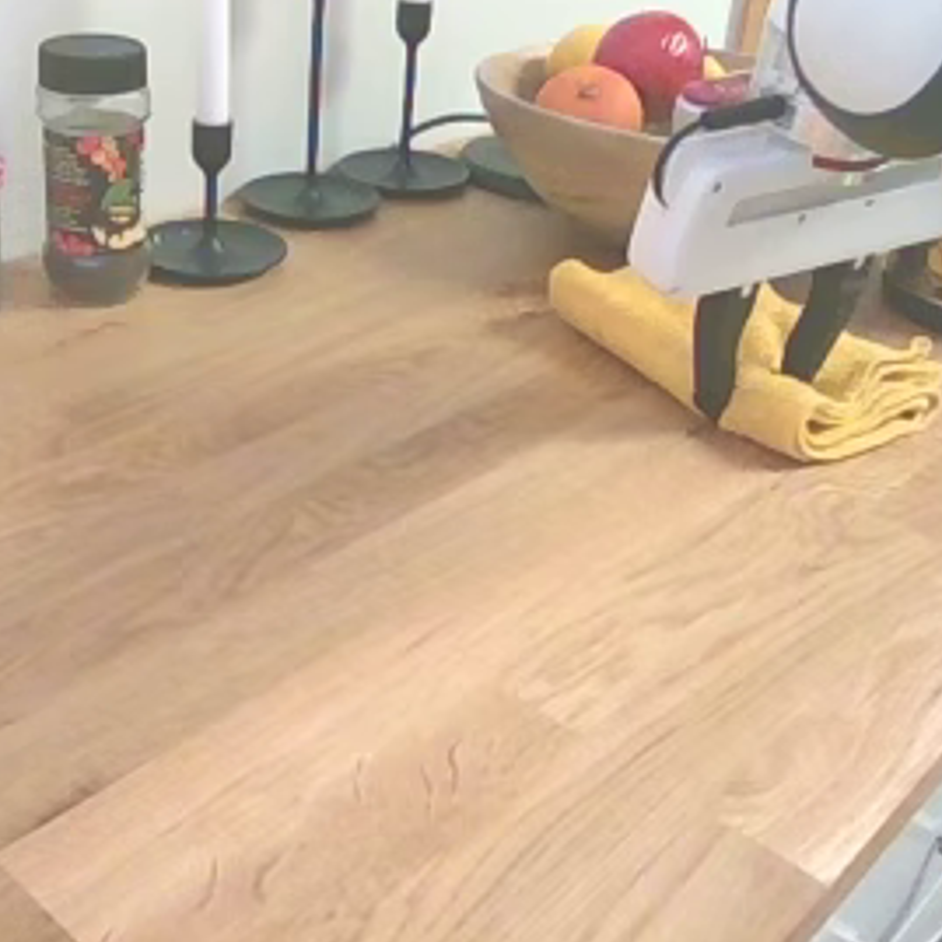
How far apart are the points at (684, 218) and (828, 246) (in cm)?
10.3
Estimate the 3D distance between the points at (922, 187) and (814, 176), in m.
0.08
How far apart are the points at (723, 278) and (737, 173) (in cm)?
5.9
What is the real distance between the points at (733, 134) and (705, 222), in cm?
4.3
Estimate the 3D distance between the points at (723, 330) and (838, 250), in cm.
7.0
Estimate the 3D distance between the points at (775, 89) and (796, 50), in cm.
12.4
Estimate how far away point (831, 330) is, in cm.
74.4
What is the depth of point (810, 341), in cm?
76.0
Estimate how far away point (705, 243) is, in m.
0.65
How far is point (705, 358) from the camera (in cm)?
72.7
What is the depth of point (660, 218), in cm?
65.2
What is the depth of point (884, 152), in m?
0.52
